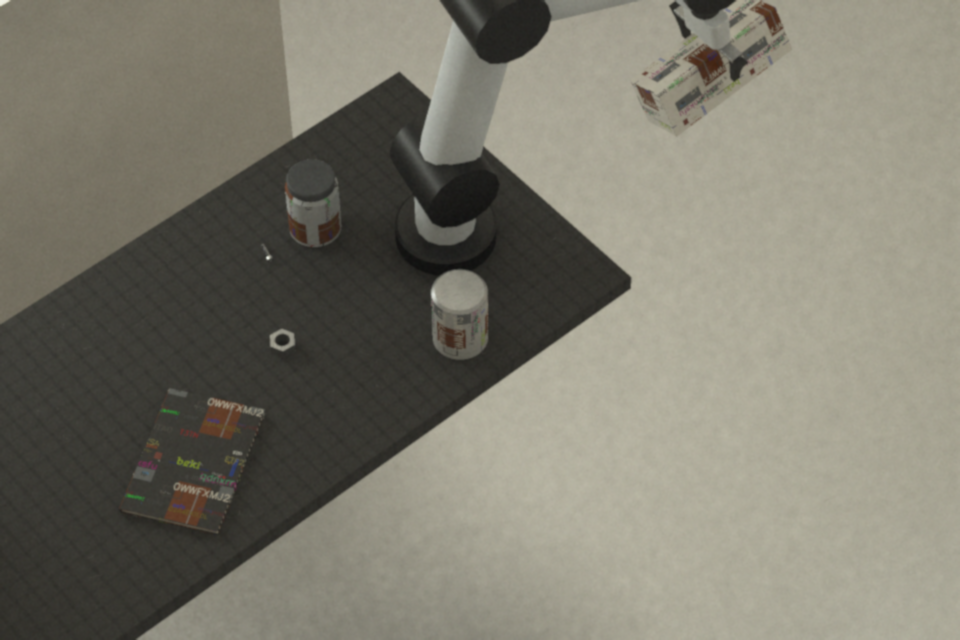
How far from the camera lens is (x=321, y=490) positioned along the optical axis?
3.258 m

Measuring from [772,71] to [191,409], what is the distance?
1.707 m

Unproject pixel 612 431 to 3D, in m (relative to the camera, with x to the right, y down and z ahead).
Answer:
(0.219, 0.184, 4.171)

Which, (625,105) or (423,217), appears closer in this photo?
(423,217)

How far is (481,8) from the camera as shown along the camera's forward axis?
311.0 cm

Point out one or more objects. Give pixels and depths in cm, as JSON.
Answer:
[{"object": "can", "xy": [460, 314], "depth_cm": 329.3}, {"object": "nut", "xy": [282, 349], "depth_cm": 337.0}]

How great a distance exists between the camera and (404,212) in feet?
11.435

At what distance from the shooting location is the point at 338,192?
11.307 feet

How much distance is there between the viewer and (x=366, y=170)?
3.576 meters

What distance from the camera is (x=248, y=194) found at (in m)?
3.551

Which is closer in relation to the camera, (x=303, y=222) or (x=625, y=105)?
(x=303, y=222)

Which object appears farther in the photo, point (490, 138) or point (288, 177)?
point (490, 138)

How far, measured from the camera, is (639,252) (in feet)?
14.413

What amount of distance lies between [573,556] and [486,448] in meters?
0.249

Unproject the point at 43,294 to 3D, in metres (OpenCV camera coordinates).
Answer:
(-0.689, -0.040, 3.987)

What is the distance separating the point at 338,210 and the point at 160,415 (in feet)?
1.266

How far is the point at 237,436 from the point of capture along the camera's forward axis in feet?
10.816

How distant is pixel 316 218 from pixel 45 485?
519mm
